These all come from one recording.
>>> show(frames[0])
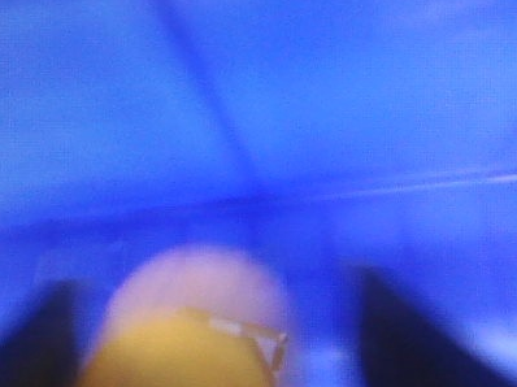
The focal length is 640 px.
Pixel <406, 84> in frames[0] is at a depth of 124 millimeters.
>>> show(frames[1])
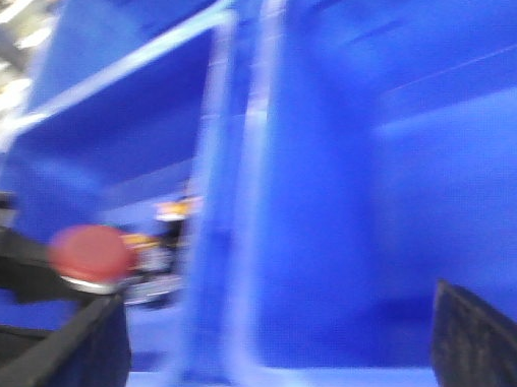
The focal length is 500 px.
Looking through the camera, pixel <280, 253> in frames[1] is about 322 millimeters away.
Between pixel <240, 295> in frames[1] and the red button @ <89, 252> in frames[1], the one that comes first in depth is the red button @ <89, 252> in frames[1].
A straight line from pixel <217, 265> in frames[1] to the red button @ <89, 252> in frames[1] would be 117 millimeters long.
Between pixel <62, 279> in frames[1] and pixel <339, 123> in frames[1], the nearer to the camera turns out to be pixel <62, 279> in frames[1].
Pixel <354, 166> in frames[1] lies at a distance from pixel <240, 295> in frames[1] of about 180 millimeters.
